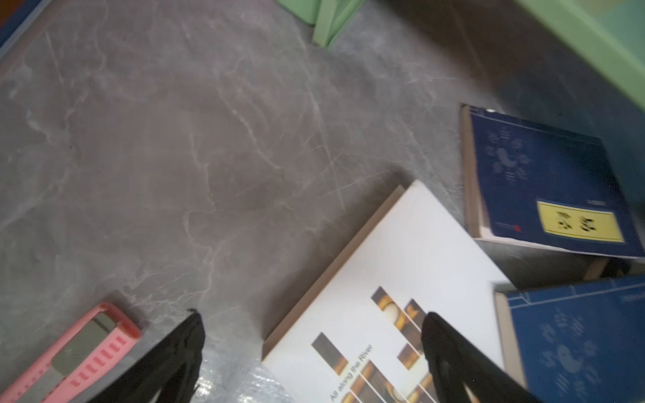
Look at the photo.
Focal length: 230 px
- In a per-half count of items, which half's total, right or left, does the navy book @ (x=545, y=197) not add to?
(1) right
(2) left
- (2) left
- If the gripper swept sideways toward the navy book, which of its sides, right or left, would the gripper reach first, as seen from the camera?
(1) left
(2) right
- (1) left
